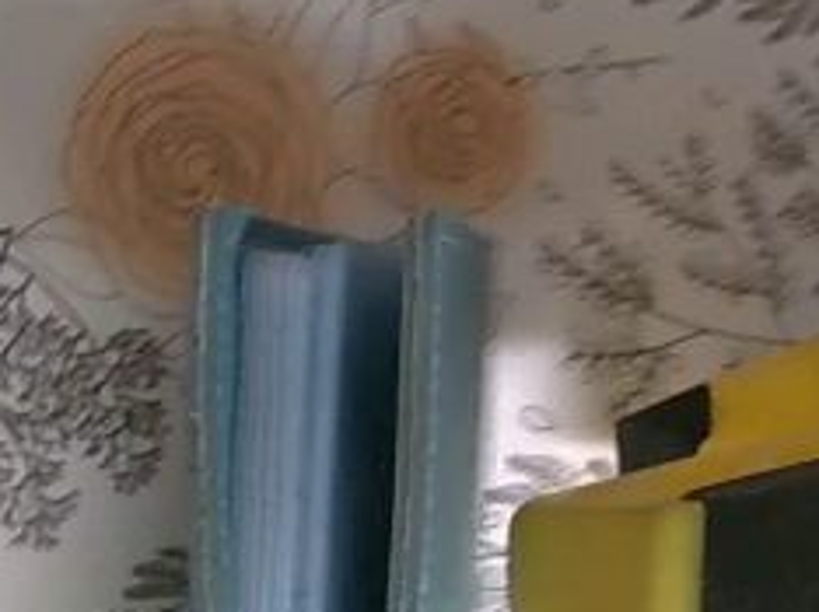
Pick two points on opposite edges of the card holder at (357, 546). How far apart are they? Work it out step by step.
True span ≈ 3.0 cm
Endpoints: (189, 541), (472, 551)
Span in the image = √((472 − 189)² + (551 − 541)²) = 283 px
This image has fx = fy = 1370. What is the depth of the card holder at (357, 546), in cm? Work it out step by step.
Distance from the camera = focal length × true span / span in the image = 1370 × 3.0 / 283 = 14.5 cm
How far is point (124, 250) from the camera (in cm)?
19.0
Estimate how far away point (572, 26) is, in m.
0.220
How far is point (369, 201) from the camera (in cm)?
20.6
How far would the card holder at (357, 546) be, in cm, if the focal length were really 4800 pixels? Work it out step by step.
Distance from the camera = focal length × true span / span in the image = 4800 × 3.0 / 283 = 50.9 cm
